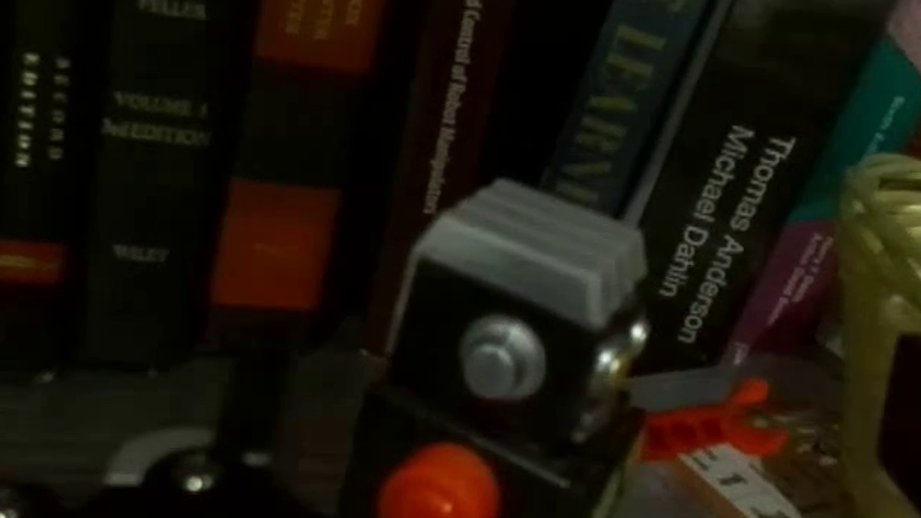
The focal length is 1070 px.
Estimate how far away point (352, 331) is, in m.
0.31
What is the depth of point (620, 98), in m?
0.26
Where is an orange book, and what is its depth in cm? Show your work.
Location: (324, 43)
Edge pixels: (262, 6), (378, 32)
Apparent span = sqrt((378 - 262)**2 + (32 - 6)**2) = 119 px
Physical span ~ 2.9 cm
Depth = focal length * physical span / apparent span = 1070 * 2.9 / 119 = 26.1 cm
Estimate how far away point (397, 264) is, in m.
0.30
